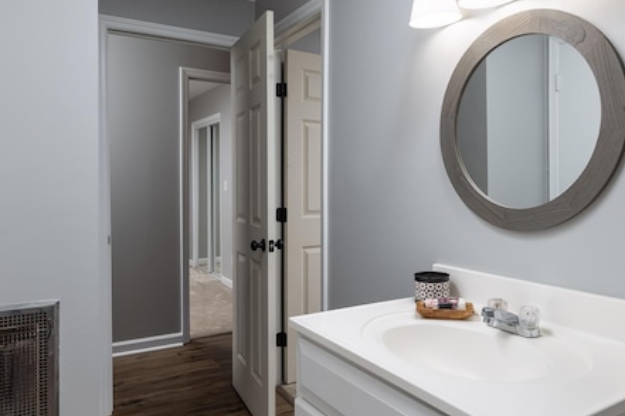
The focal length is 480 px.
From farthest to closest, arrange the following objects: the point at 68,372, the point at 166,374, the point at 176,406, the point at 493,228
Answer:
the point at 166,374, the point at 176,406, the point at 68,372, the point at 493,228

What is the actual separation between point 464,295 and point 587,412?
0.73 metres

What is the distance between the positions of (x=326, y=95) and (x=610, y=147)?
1.37m

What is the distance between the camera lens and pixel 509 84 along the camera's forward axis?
52.5 inches

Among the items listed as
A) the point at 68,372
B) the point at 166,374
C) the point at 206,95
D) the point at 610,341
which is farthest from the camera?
the point at 206,95

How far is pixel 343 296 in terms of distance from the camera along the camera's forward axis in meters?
2.20

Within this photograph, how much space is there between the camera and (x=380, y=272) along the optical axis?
6.33ft

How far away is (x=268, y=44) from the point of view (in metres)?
2.31

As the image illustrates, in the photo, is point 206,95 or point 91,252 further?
point 206,95

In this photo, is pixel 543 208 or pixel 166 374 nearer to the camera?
pixel 543 208

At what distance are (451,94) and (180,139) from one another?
111 inches

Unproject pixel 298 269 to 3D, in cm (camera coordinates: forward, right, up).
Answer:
(300, -8, -38)

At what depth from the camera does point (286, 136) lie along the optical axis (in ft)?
9.44

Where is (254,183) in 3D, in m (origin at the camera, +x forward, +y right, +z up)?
(2.56, -0.30, 0.13)

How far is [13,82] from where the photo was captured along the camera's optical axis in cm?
155

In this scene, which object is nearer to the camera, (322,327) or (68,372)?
(322,327)

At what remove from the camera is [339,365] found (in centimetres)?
114

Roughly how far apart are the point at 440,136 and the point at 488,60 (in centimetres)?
29

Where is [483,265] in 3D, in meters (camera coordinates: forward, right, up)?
(1.42, 0.52, -0.17)

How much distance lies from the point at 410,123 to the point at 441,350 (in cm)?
81

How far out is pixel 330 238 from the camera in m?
2.28

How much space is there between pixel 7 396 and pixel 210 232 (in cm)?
527

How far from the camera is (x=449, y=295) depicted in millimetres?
1492
